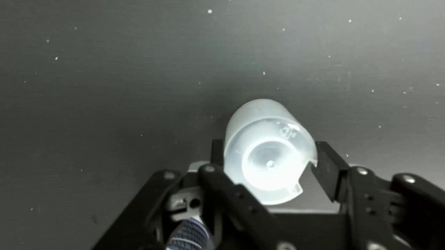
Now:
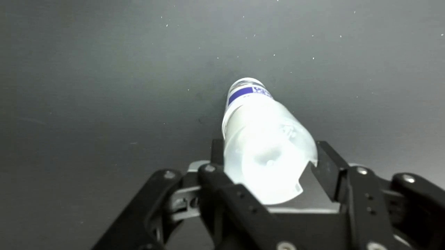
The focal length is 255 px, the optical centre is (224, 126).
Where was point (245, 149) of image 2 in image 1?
moved
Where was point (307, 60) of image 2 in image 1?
hidden
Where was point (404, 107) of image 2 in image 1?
out of view
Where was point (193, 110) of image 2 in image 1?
[85, 201]
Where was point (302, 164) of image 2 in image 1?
moved
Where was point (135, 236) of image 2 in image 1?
on the gripper
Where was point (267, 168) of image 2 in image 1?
moved
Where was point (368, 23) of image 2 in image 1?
[394, 148]
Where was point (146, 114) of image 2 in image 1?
[0, 189]
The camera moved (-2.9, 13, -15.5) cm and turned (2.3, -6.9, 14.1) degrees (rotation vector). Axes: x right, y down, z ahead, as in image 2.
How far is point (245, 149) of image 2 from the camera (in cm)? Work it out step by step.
Same point in image 1: it moved, so can't triangulate
Depth by eye ≈ 15.6 cm
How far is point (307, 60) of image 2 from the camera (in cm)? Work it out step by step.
Same point in image 1: hidden, so can't triangulate
Depth by eye ≈ 37.1 cm
